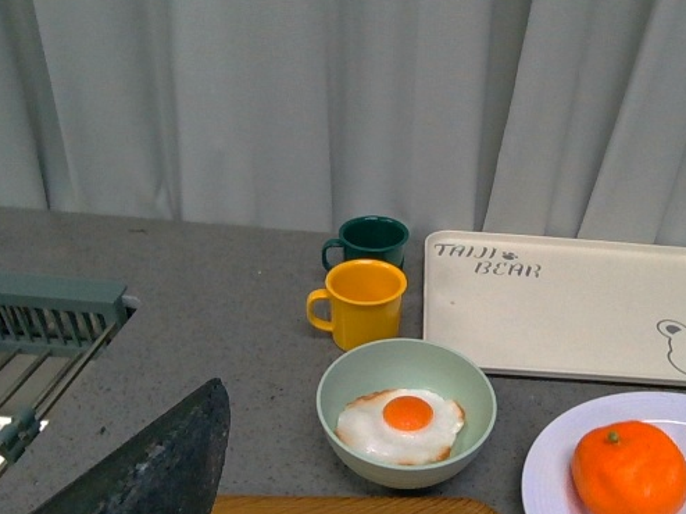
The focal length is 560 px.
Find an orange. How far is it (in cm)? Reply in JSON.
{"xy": [629, 467], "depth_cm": 36.6}
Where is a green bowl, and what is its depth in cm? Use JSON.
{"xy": [388, 363], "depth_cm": 46.6}
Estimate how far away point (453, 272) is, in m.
0.671
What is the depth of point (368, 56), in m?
0.627
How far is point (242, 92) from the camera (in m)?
0.650
